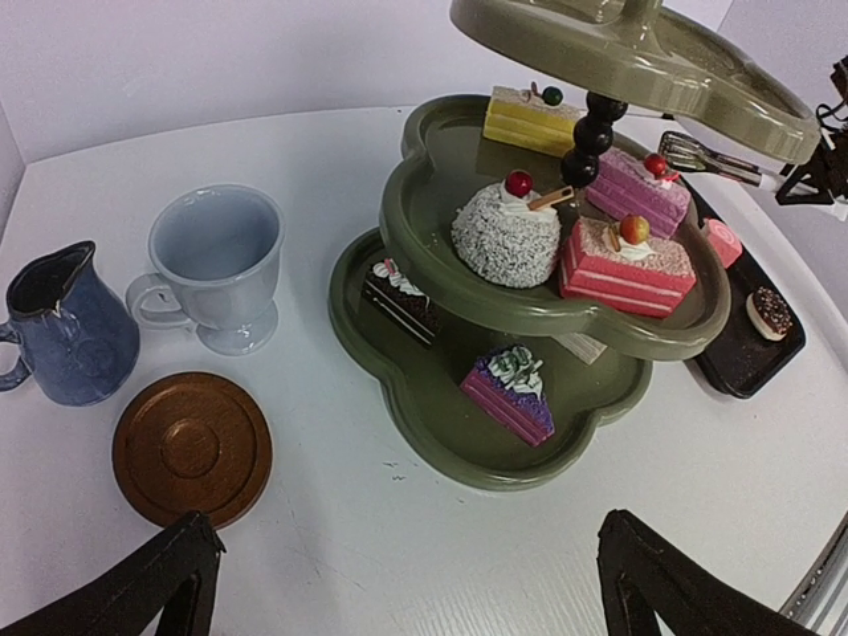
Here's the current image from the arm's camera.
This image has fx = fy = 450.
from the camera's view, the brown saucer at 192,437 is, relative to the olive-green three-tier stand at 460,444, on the left.
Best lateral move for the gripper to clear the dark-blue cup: right.
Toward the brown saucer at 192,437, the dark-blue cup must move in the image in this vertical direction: down.
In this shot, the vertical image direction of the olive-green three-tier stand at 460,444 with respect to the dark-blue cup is down.
